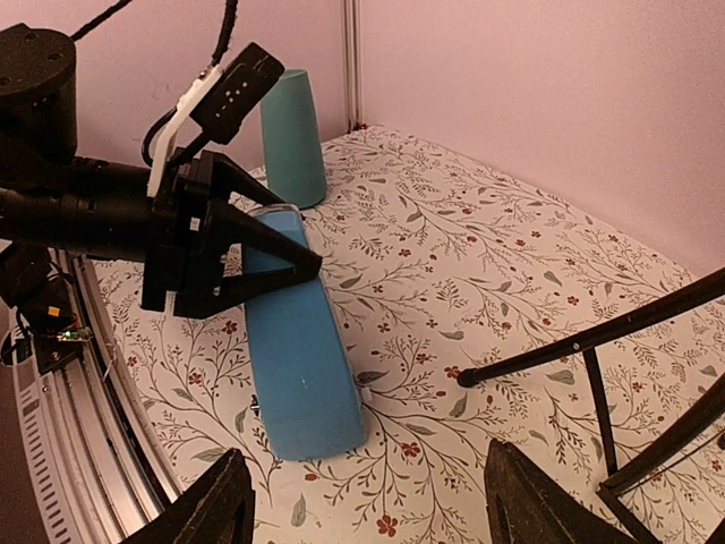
Next, the distance between the blue metronome near x=300, y=375 and the point at x=472, y=456.
[A] 36.9 cm
[B] 148.7 cm
[C] 18.4 cm
[D] 74.1 cm
[C] 18.4 cm
Estimate the distance from the camera to the blue metronome near x=300, y=375.
[A] 14.7 cm
[B] 24.0 cm
[B] 24.0 cm
Does the point at x=102, y=271 appear closer to the camera than the point at x=36, y=304 in this picture?
[A] No
[B] Yes
[A] No
Is the point at x=385, y=350 more distant from the camera than 20 cm?
[A] Yes
[B] No
[A] Yes
In this picture, how far from the camera is the point at x=112, y=251?
[A] 36.6 cm
[B] 18.7 cm
[C] 9.5 cm
[B] 18.7 cm
what depth is the point at x=135, y=317 at
[A] 135.2 cm
[B] 44.2 cm
[C] 77.3 cm
[B] 44.2 cm
